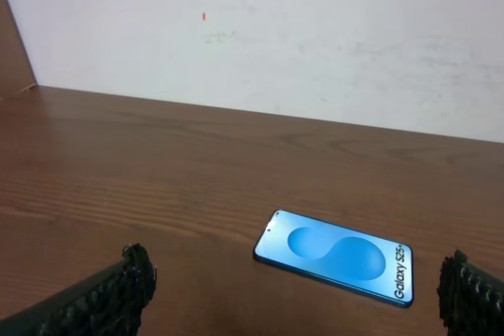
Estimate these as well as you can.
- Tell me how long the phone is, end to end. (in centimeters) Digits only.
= 15.7
